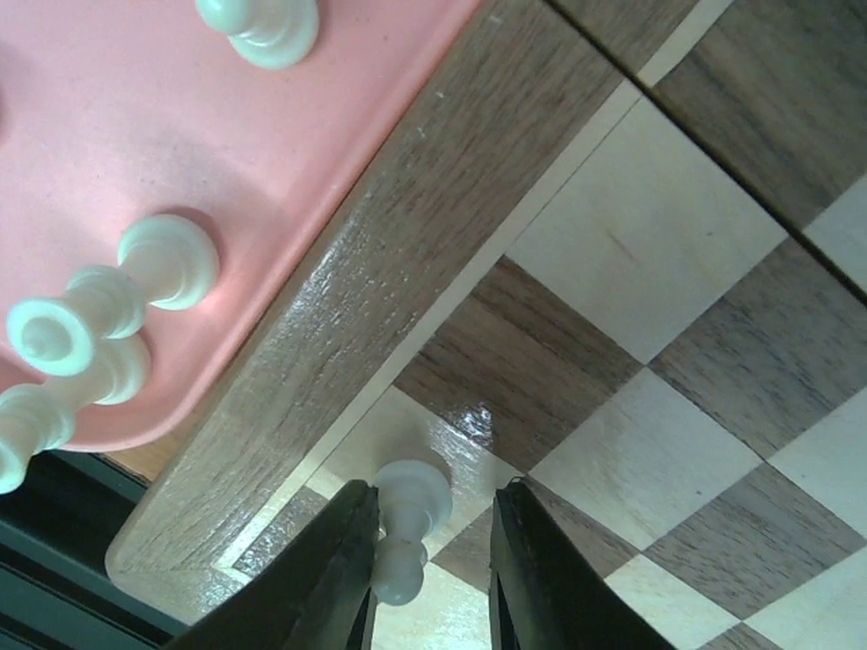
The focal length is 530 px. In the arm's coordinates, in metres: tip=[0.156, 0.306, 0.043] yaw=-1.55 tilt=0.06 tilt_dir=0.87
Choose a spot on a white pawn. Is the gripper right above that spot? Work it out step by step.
White pawn: pixel (409, 515)
Where the gripper would land: (440, 512)
Error right in the image ~ -0.005 m
Error up in the image ~ 0.002 m
Image right, in the arm's axes = (cos(yaw), sin(yaw)) = (cos(-1.55), sin(-1.55)) = (0.021, -1.000)
Image up, in the arm's axes = (-sin(yaw), cos(yaw)) = (1.000, 0.021)
Move = error right * image right + error up * image up = -0.005 * (0.021, -1.000) + 0.002 * (1.000, 0.021) = (0.002, 0.005) m
Goal = tip + move = (0.156, 0.306) + (0.002, 0.005) = (0.158, 0.311) m
Length of the move = sqrt(0.002**2 + 0.005**2) = 0.005 m
Lined up (within 0.02 m)? 0.005 < 0.02, so yes
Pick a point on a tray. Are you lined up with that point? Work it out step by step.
Tray: pixel (203, 122)
Where the gripper would land: (440, 512)
Error right in the image ~ -0.046 m
Error up in the image ~ 0.064 m
Image right, in the arm's axes = (cos(yaw), sin(yaw)) = (cos(-1.55), sin(-1.55)) = (0.021, -1.000)
Image up, in the arm's axes = (-sin(yaw), cos(yaw)) = (1.000, 0.021)
Move = error right * image right + error up * image up = -0.046 * (0.021, -1.000) + 0.064 * (1.000, 0.021) = (0.063, 0.047) m
Goal = tip + move = (0.156, 0.306) + (0.063, 0.047) = (0.219, 0.353) m
Length of the move = sqrt(0.063**2 + 0.047**2) = 0.079 m
Lined up (within 0.02 m)? 0.079 >= 0.02, so no
